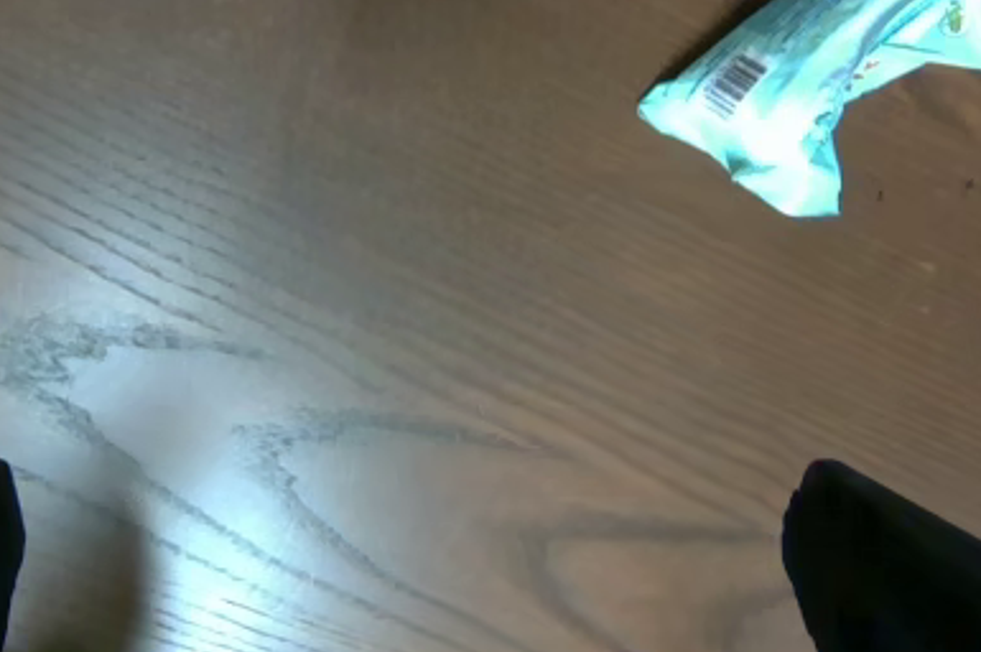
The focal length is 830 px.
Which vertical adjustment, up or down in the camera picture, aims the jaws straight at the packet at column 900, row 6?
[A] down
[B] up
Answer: B
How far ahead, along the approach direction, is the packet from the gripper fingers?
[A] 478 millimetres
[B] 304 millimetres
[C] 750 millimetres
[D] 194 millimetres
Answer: D
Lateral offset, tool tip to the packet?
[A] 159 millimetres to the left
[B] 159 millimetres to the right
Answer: B
